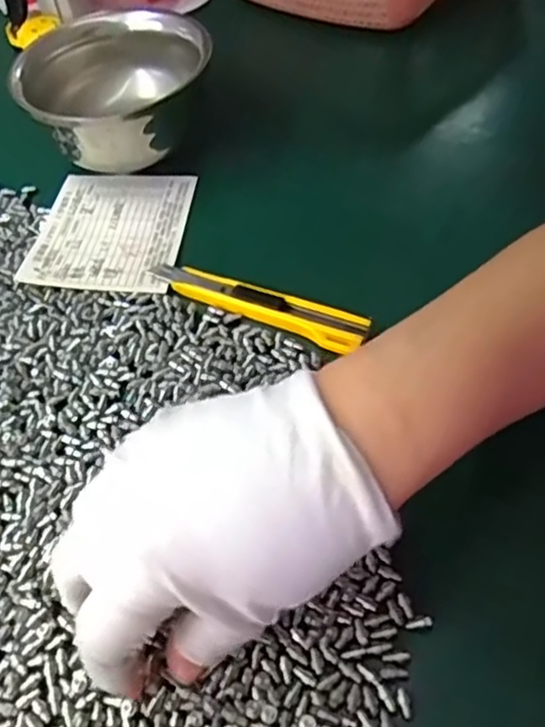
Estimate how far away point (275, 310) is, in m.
0.356
